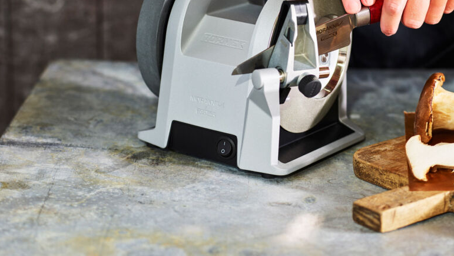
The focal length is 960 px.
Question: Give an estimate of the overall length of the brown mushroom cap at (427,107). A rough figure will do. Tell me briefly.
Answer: Best guess, 74 millimetres.

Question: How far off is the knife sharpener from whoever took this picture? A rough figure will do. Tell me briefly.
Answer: I'd estimate 1016 millimetres.

